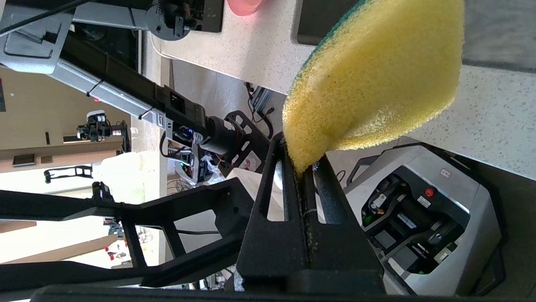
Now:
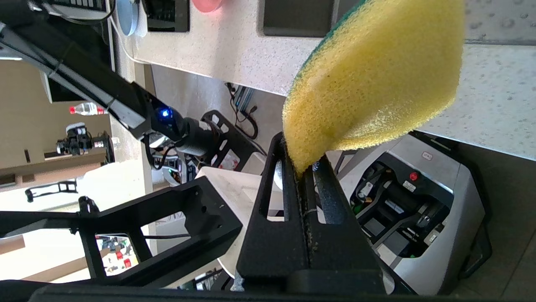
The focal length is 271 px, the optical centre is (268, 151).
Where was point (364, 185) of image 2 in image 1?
[377, 196]
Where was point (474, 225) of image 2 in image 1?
[488, 248]
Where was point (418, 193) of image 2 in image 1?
[432, 210]
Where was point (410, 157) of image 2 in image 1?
[427, 173]
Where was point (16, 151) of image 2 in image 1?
[37, 132]
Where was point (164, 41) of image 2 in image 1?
[195, 40]
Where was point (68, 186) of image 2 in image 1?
[84, 171]
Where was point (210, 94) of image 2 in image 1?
[228, 92]
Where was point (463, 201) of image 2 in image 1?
[479, 223]
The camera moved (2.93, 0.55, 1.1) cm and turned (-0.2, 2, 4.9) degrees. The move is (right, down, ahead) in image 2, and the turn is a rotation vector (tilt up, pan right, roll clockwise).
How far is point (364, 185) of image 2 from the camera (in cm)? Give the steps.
Match in image 1: (377, 196)
Lens distortion: small
Without the rotation = (377, 196) rotated by (0.2, -2, -4.9) degrees = (369, 185)
Disparity in x = 369 - 364 = 5 px, too small to triangulate
Depth: about 111.4 cm
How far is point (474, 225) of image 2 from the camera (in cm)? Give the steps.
Match in image 1: (488, 248)
Lens distortion: small
Without the rotation = (488, 248) rotated by (0.2, -2, -4.9) degrees = (480, 226)
Disparity in x = 480 - 474 = 6 px, too small to triangulate
Depth: about 84.0 cm
